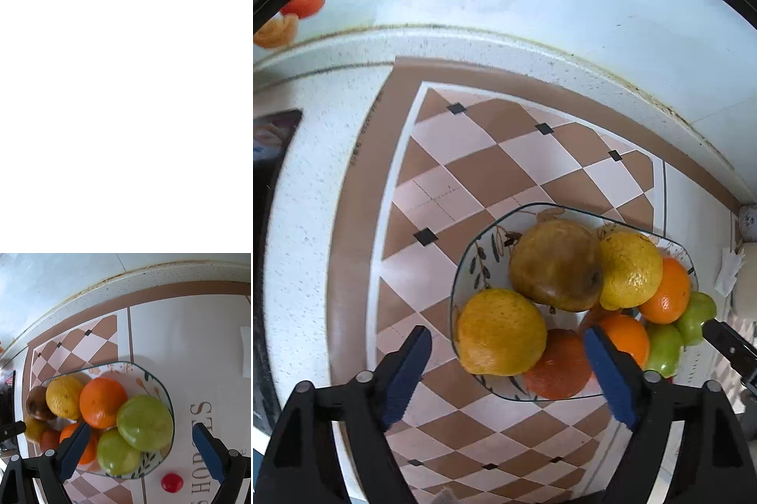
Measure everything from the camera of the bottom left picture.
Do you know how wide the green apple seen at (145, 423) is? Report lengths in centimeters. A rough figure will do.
Close to 5cm.
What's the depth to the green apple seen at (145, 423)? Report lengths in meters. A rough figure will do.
That's 0.12m.
